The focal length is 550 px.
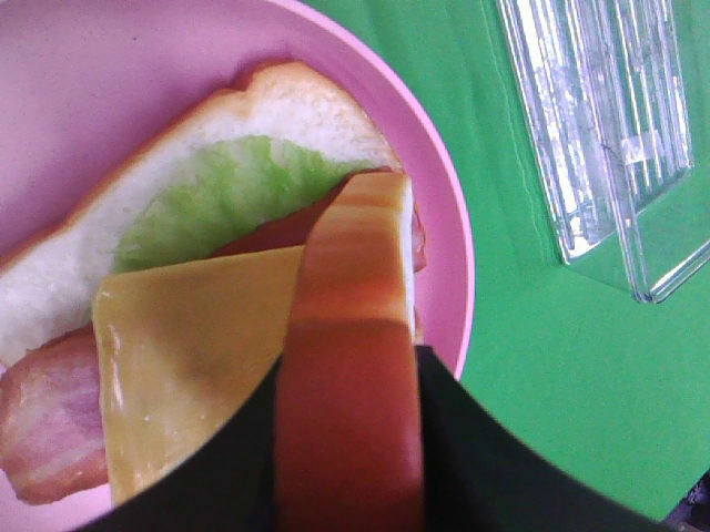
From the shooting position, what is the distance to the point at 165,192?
15.7cm

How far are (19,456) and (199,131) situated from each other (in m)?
0.098

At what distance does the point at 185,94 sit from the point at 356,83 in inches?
2.20

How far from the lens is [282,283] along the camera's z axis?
137mm

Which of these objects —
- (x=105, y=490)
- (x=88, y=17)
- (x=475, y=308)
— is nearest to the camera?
(x=88, y=17)

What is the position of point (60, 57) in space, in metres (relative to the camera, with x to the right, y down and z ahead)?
(-0.081, -0.051, 0.154)

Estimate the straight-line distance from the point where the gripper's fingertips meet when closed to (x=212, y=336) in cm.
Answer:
3.5

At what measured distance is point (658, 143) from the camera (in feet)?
1.017

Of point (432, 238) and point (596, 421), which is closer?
point (432, 238)

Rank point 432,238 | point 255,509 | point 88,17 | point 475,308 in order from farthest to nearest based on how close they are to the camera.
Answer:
point 475,308 → point 432,238 → point 88,17 → point 255,509

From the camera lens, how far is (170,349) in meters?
0.128

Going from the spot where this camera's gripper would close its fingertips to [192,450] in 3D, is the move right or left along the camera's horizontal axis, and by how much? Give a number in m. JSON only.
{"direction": "left", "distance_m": 0.037}

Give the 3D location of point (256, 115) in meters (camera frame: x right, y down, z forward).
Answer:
(-0.029, -0.038, 0.167)

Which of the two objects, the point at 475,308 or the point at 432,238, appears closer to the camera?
the point at 432,238

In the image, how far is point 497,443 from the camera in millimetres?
79

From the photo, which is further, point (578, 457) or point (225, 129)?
point (578, 457)

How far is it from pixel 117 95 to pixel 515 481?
15.2cm

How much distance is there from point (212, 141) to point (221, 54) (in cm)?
3.2

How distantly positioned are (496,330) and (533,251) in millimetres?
44

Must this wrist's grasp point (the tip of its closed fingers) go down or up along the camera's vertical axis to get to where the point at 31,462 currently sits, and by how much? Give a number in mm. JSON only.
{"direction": "down", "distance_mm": 26}

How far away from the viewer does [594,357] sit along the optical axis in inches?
12.45

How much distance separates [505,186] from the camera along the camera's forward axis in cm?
26.0

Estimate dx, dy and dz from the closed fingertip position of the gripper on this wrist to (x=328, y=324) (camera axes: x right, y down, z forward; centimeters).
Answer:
(-0.3, -2.0, -4.2)

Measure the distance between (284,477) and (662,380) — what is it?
357 mm

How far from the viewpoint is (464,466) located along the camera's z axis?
2.89 inches

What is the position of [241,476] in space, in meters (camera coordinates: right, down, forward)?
(-0.014, 0.030, 0.071)

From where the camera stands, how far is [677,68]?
1.005 feet
